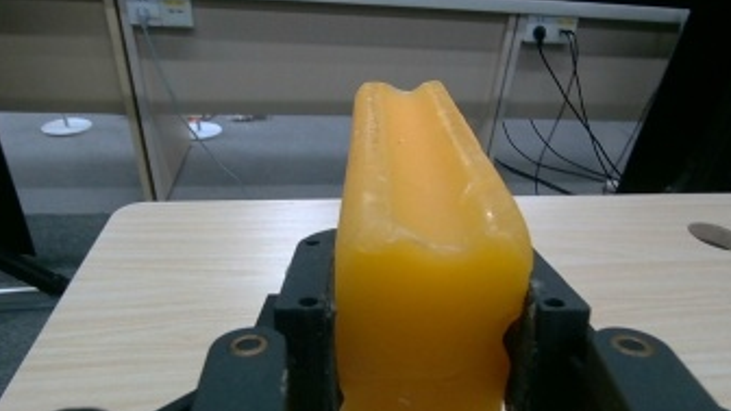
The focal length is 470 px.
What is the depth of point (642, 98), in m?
1.658
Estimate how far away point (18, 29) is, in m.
1.168
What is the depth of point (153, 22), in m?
1.209
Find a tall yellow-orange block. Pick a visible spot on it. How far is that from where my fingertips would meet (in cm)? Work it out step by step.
Where the fingertips would meet: at (412, 266), depth ≈ 11.4 cm
Tall yellow-orange block: at (434, 246), depth ≈ 7.2 cm
Forward = object depth − fingertip depth = 7.2 − 11.4 = -4.2 cm
Right of the fingertips ≈ 0.0 cm
Down from the fingertips ≈ -0.6 cm
Distance = √(forward² + right² + down²) = √((-4.2)² + 0.0² + (-0.6)²) = 4.2 cm
